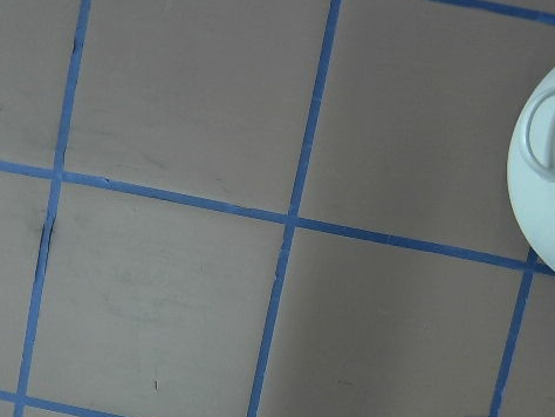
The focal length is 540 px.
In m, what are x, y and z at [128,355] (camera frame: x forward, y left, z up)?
(0.546, 0.154, -0.152)

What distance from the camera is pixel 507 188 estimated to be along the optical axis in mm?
545

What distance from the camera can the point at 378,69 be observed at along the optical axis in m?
0.54

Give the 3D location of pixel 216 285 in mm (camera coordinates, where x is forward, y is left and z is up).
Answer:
(545, 62, -78)

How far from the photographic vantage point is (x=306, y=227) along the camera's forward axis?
21.42 inches

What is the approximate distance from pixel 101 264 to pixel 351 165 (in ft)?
0.89

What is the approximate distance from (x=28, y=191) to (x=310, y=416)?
369mm

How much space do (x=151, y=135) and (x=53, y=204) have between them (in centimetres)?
12.3

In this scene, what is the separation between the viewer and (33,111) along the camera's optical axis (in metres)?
0.54

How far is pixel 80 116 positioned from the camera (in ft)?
1.77

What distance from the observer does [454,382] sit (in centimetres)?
55.0

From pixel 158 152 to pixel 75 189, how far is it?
0.304 ft

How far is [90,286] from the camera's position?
1.783 feet

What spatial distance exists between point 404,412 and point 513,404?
0.359 ft

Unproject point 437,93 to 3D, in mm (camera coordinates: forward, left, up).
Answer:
(542, -155, 112)

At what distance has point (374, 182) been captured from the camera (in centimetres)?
54.3

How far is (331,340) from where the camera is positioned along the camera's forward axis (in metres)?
0.55

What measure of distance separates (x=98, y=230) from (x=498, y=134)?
0.41m
